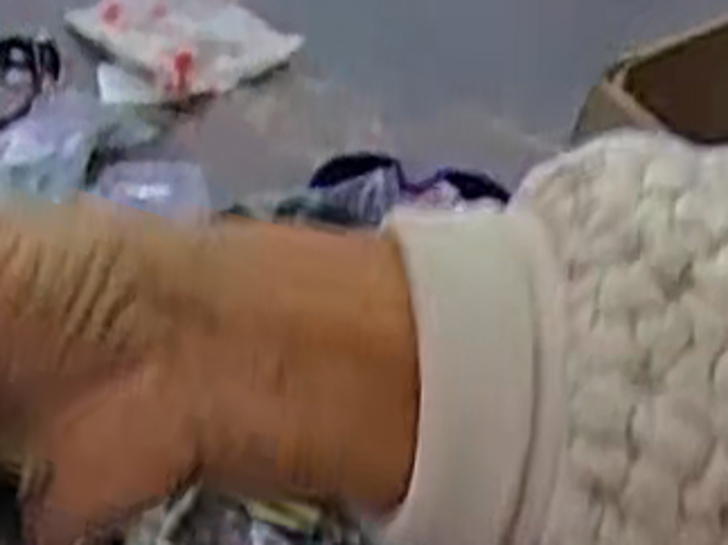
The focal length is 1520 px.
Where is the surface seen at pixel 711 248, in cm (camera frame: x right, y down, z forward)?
(6.7, -0.5, 30.2)

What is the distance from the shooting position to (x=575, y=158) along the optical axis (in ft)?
1.063

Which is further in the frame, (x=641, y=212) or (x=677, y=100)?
(x=677, y=100)

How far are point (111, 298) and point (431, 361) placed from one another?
0.212 feet

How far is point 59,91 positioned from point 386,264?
0.823m

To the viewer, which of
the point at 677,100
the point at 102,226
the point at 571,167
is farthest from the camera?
the point at 677,100

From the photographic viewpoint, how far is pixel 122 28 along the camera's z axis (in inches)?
45.99

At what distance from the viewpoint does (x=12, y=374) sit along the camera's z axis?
0.280 metres

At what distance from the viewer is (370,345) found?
0.995ft

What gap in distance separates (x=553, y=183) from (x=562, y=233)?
0.013 metres

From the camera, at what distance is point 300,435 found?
30.4 centimetres

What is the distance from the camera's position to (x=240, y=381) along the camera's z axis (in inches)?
11.74

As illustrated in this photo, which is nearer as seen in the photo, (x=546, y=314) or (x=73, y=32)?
(x=546, y=314)

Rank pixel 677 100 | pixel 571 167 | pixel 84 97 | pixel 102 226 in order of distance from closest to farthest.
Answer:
1. pixel 102 226
2. pixel 571 167
3. pixel 677 100
4. pixel 84 97

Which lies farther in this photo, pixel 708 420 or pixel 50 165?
pixel 50 165

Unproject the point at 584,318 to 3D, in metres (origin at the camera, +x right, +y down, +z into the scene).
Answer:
(0.042, 0.009, 0.299)

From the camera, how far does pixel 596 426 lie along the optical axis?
29.6 centimetres

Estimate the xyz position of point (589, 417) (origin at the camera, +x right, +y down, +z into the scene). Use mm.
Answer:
(43, 28, 296)

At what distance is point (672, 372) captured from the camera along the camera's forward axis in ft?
0.964

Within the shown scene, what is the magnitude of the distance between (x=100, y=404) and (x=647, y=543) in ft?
0.358

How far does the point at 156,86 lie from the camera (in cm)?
111.6

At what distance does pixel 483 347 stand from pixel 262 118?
0.838m

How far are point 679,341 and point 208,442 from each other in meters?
0.093
